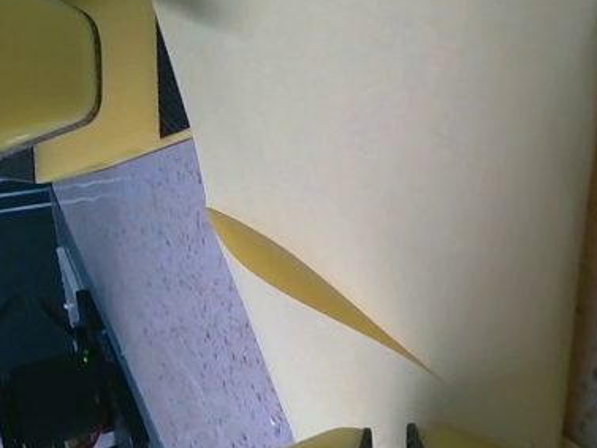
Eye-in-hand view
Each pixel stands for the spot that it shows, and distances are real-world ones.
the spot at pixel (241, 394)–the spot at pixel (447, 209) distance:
14 cm
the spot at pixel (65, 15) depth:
9 cm
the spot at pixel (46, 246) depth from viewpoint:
77 cm
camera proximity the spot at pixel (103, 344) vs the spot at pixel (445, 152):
the spot at pixel (445, 152)
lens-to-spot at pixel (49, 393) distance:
46 cm
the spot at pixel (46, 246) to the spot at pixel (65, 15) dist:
73 cm
